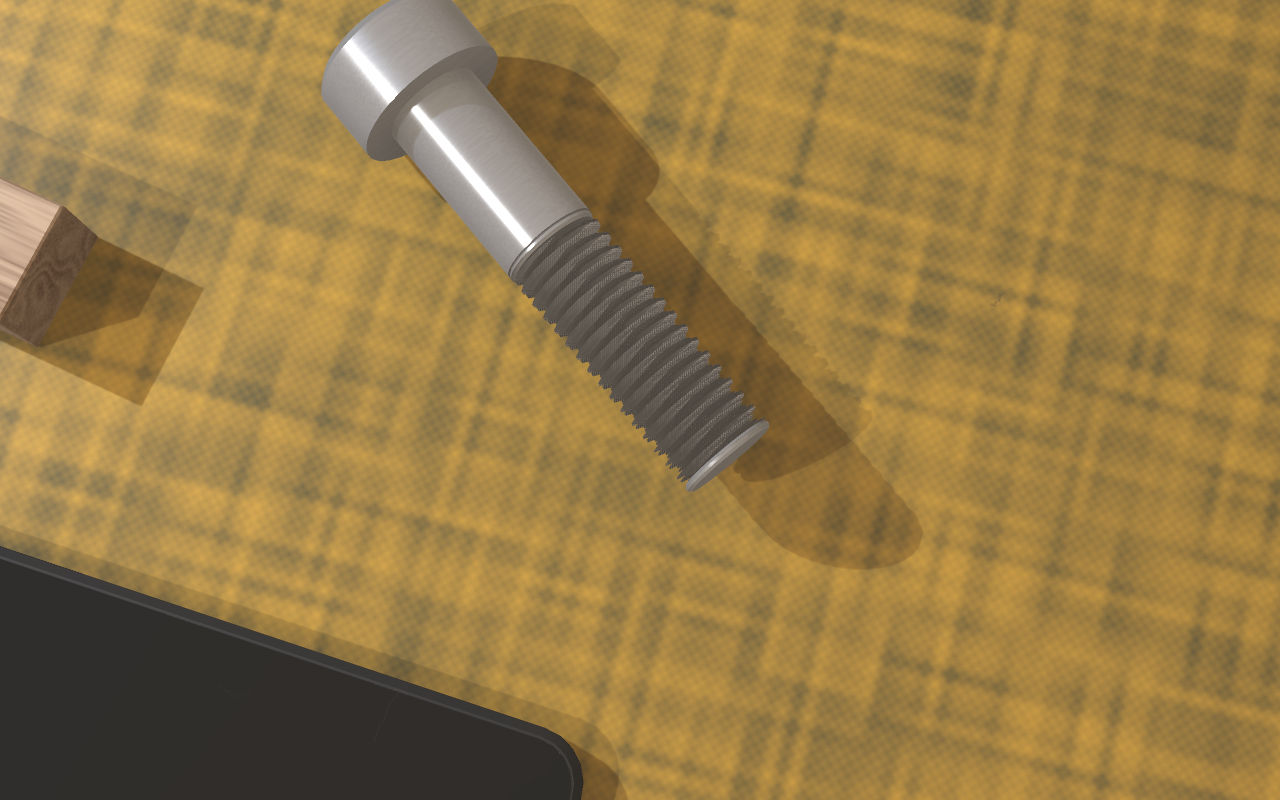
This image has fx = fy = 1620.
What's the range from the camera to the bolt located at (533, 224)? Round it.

0.29 m

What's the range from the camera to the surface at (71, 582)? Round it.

0.30 m

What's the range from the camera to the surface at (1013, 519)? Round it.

0.31 m

